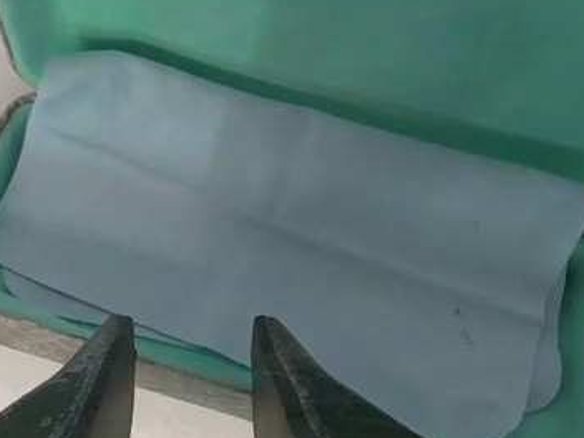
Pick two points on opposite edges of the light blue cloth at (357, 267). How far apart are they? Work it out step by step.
Actual size ≈ 14.0 cm
Edges: (17, 167), (544, 323)
Apparent size = √((544 − 17)² + (323 − 167)²) = 550 px
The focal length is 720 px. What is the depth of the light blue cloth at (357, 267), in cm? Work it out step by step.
Depth = focal length × actual size / apparent size = 720 × 14.0 / 550 = 18.3 cm
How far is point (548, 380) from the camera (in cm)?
17.7
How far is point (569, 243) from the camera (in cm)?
17.1
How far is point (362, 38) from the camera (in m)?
0.156
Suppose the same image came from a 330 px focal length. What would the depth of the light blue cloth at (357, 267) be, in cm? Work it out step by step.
Depth = focal length × actual size / apparent size = 330 × 14.0 / 550 = 8.4 cm
